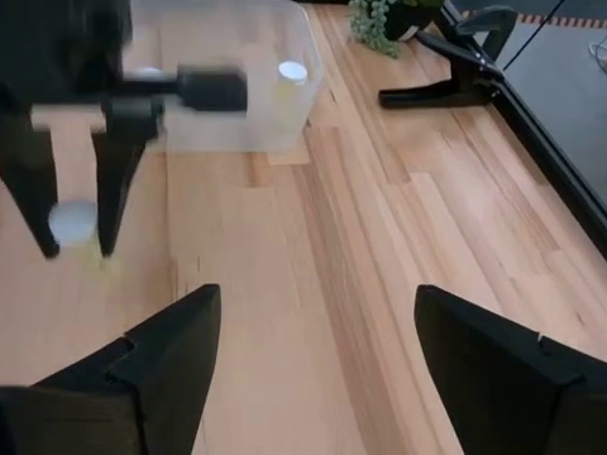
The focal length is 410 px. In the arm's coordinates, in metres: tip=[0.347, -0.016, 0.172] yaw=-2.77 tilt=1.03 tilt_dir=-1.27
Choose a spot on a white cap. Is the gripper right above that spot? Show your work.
White cap: pixel (294, 73)
Spot straight below the gripper: (266, 441)
Offset right in the picture: about 0.008 m
Offset up in the picture: about 0.280 m
Picture right, in the arm's axes = (cos(yaw), sin(yaw)) = (cos(-2.77), sin(-2.77)) = (-0.932, -0.363)
Picture up, in the arm's axes = (-sin(yaw), cos(yaw)) = (0.363, -0.932)
Move = offset right * picture right + offset up * picture up = 0.008 * (-0.932, -0.363) + 0.280 * (0.363, -0.932) = (0.094, -0.264) m
New position = tip + move = (0.347, -0.016) + (0.094, -0.264) = (0.441, -0.280) m
Length of the move = sqrt(0.094^2 + (-0.264)^2) = 0.280 m
Lined up (within 0.02 m)? 0.280 >= 0.02, so no
